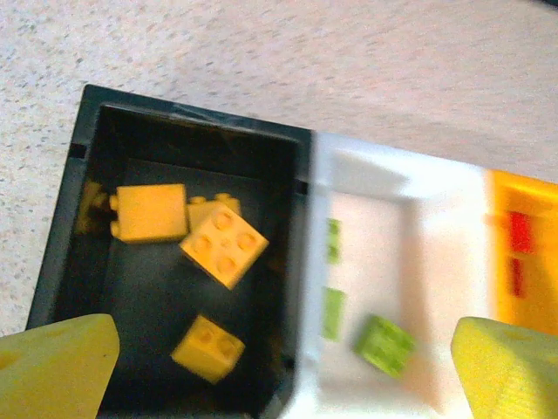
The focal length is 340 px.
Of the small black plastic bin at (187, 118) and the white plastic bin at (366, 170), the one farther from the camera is the white plastic bin.
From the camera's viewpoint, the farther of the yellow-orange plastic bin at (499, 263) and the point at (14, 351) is the yellow-orange plastic bin at (499, 263).
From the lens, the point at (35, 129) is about 8.9 in away.
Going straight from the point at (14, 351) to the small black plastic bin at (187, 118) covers 5.0 in.
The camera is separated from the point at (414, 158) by 8.1 in.
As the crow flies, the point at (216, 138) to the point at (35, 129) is 5.3 in.
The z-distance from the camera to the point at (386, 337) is 9.4 in.
